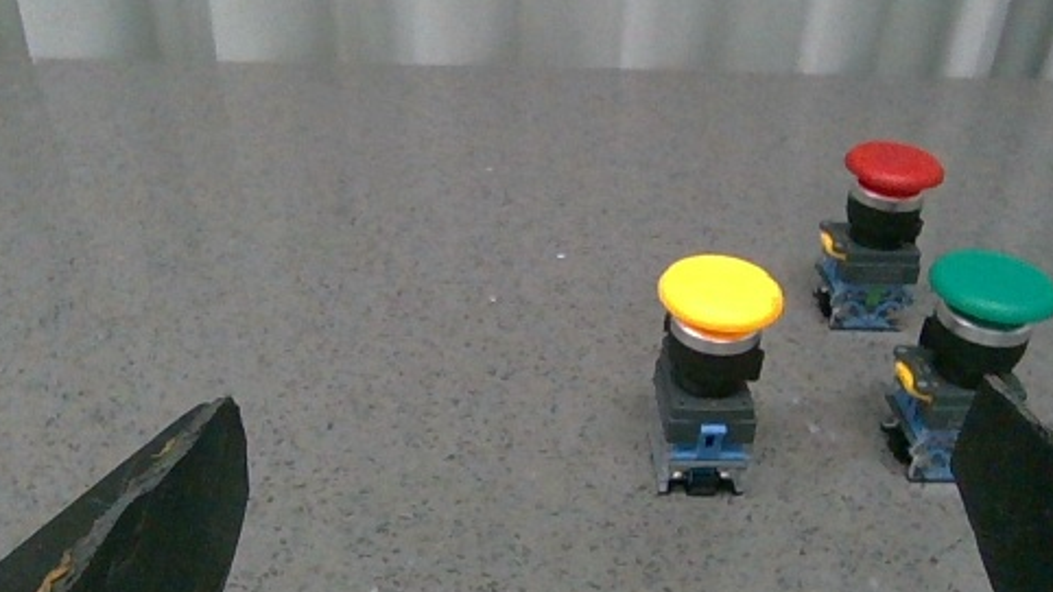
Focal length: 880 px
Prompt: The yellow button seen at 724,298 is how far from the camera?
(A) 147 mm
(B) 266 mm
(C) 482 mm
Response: B

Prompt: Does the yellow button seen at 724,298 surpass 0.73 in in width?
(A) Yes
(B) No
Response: A

